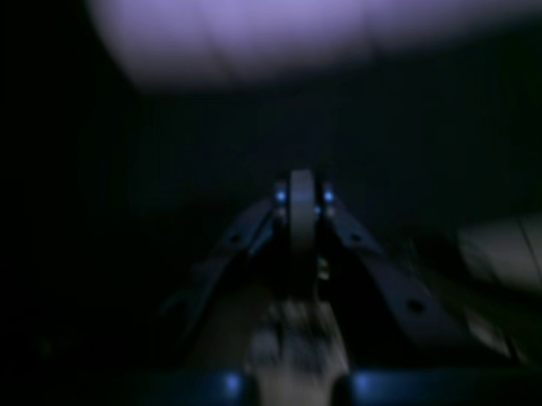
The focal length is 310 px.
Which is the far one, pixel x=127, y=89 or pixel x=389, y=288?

pixel x=127, y=89

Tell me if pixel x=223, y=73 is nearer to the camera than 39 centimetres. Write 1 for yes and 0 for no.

1

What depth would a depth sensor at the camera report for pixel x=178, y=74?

about 16.7 centimetres

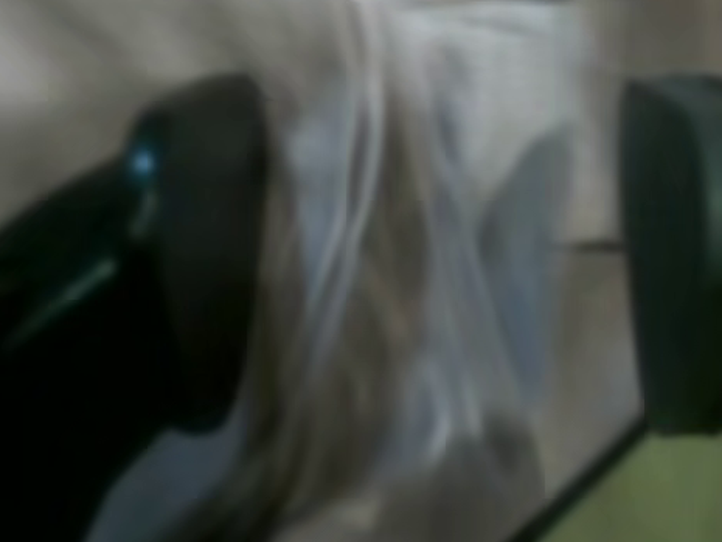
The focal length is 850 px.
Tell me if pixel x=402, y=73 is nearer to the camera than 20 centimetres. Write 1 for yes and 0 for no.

1

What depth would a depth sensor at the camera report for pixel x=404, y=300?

about 13.8 centimetres

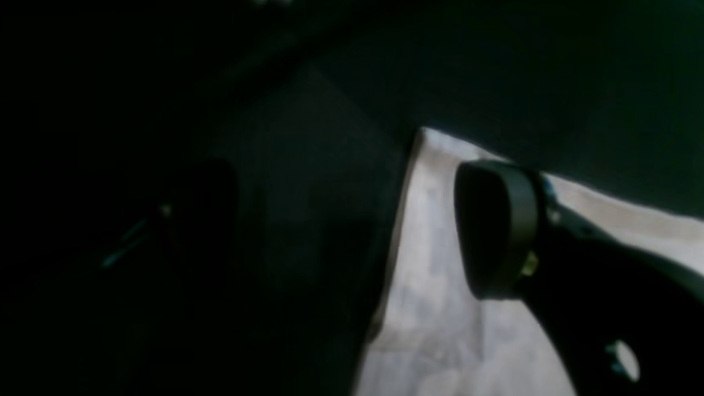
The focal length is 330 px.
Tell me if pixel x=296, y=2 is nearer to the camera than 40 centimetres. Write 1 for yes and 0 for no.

1

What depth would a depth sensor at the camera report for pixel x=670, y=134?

about 20.6 centimetres

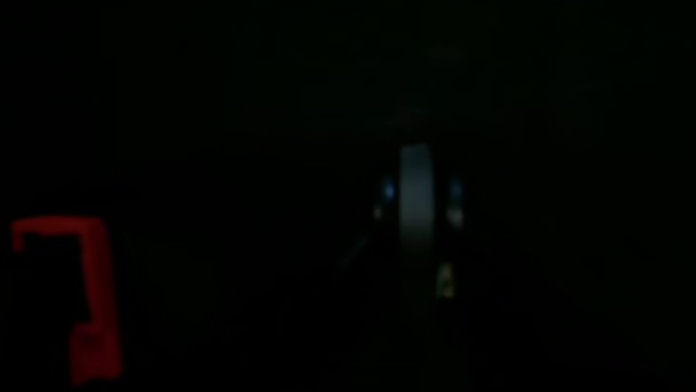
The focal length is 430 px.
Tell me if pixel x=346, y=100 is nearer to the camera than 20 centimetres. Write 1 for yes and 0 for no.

1

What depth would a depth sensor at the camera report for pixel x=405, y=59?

about 11.1 centimetres

